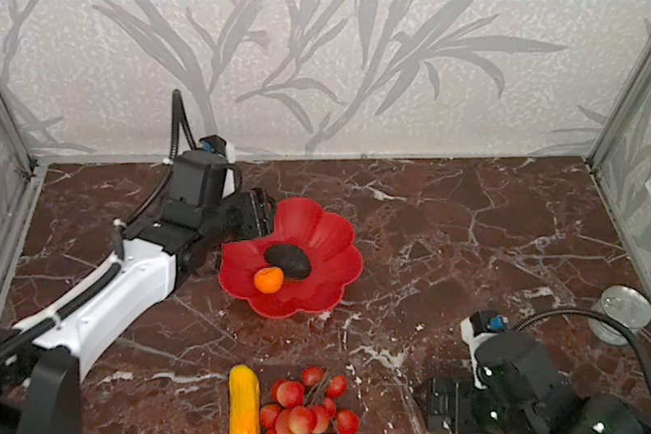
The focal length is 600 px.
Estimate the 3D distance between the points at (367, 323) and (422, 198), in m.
0.305
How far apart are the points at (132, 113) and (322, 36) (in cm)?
40.9
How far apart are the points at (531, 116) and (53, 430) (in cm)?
107.7
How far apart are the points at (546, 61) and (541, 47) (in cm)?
3.7
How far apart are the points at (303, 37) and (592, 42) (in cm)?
52.1
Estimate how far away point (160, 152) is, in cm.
126.9
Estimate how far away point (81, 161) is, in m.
1.239
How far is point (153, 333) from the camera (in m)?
0.993
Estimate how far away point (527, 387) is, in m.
0.600
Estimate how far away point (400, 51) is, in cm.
109.5
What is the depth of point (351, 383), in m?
0.935
